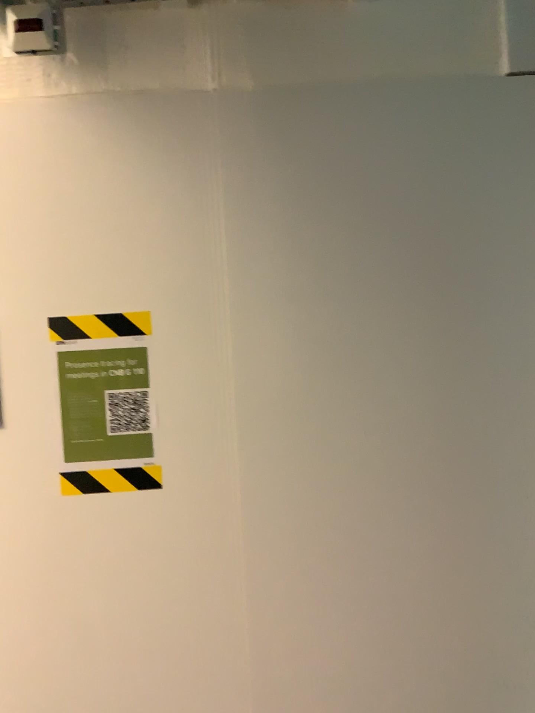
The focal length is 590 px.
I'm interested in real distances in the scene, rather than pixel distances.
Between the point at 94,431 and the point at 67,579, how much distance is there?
317 mm

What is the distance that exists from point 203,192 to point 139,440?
53 cm

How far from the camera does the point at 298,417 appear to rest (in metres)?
1.23

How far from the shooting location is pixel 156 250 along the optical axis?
1.22 m

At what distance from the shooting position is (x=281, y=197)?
121cm

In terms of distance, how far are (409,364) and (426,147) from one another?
44 centimetres

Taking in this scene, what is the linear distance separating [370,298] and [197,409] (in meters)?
0.42

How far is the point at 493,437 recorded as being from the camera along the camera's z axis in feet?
3.99

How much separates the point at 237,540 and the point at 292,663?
0.93 ft

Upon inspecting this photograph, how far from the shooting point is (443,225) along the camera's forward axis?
47.4 inches

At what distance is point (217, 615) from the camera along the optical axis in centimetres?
124

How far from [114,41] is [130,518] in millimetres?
986

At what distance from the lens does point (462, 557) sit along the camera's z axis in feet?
4.03

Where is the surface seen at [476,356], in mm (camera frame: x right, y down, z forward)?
(429, 16, 1212)

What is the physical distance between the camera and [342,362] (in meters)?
1.22

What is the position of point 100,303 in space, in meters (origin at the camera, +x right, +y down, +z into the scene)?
(-0.34, -0.09, 1.22)

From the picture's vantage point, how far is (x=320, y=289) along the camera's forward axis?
4.00 feet

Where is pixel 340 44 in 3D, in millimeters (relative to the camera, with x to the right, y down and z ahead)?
(150, -621, 1211)
